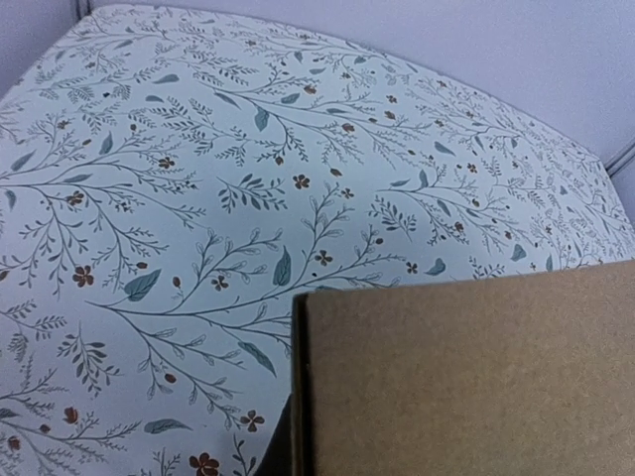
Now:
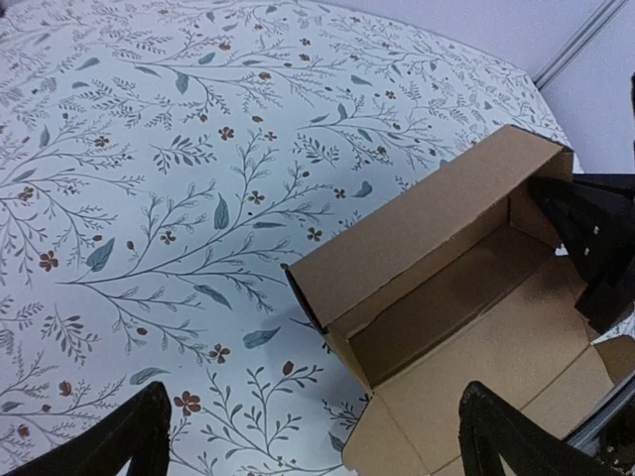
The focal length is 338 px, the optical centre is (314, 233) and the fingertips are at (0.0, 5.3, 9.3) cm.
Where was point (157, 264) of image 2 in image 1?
[202, 309]
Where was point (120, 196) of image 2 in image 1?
[176, 226]
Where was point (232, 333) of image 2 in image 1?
[271, 402]
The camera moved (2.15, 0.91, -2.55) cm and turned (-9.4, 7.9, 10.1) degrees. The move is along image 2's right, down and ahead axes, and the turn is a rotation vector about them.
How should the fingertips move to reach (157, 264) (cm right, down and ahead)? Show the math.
In image 1: (202, 309)
Lens distortion: too large to triangulate
Depth by eye ~ 25.2 cm
Right of the camera ~ -12.7 cm
Down from the camera ~ 2.5 cm
From the fingertips = (right, down, depth) - fingertips = (-12.7, 2.5, 25.2) - (0.0, 5.3, 9.3) = (-12.7, -2.8, 15.9) cm
If I closed now, would that point be between the fingertips? no
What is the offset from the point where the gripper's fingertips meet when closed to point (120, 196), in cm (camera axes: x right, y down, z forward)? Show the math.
In image 1: (176, 226)
Lens distortion: too large to triangulate
Depth by eye ~ 26.4 cm
Right of the camera ~ -17.1 cm
Down from the camera ~ -3.2 cm
From the fingertips = (right, down, depth) - fingertips = (-17.1, -3.2, 26.4) - (0.0, 5.3, 9.3) = (-17.1, -8.5, 17.1) cm
If I closed now, would that point be between the fingertips? no
